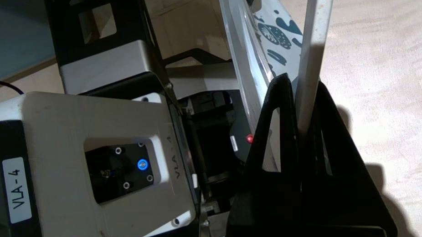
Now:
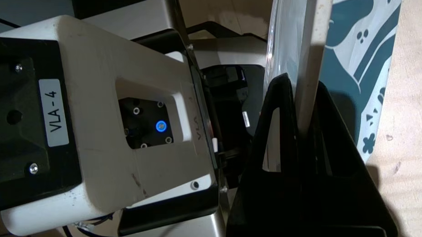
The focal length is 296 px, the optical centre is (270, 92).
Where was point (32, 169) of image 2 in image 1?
out of view
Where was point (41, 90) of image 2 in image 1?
[4, 170]
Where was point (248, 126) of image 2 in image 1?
[236, 150]
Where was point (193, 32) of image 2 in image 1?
[180, 59]
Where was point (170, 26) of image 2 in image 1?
[147, 68]
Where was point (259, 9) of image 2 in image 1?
hidden
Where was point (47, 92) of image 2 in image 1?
[10, 171]
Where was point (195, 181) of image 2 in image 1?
[175, 219]
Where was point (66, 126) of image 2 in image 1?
[29, 200]
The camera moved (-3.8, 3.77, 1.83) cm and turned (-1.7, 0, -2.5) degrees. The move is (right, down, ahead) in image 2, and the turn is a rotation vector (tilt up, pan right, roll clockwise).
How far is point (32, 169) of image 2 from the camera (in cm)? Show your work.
Match in image 1: out of view, so can't triangulate
Estimated depth ≈ 16.3 cm
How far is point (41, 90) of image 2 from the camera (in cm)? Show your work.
Match in image 1: (4, 170)
Lens distortion: small
Without the rotation = (4, 170) rotated by (1.7, 0, 2.5) degrees = (3, 149)
Shift in y = 149 - 90 = 59 px
Pixels from centre = 149 - 92 = 57 px
Depth = (focal length * move down - pixels from centre * move ahead) / shift = (296 * 3.77 - 57 * 1.83) / 59 = (1115.92 - 104.31) / 59 = 1011.61 / 59 = 17.1 cm
